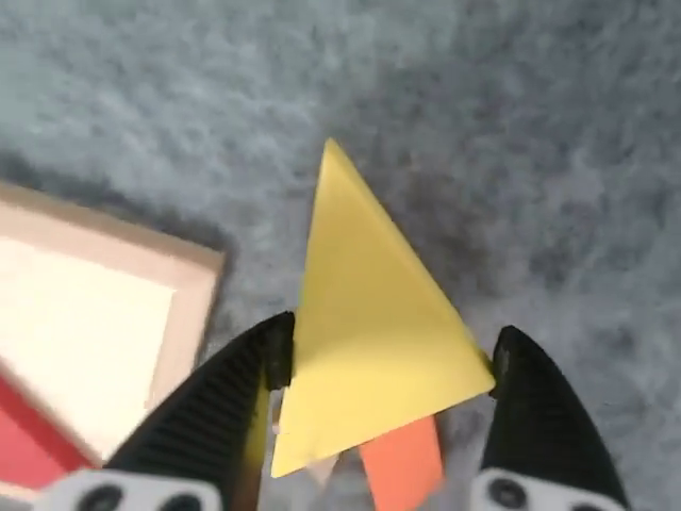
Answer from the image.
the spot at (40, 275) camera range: 12.9 cm
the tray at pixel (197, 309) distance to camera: 12.5 cm
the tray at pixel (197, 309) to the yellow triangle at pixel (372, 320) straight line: 4.7 cm
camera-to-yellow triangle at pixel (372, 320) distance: 11.1 cm
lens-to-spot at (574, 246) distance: 12.3 cm
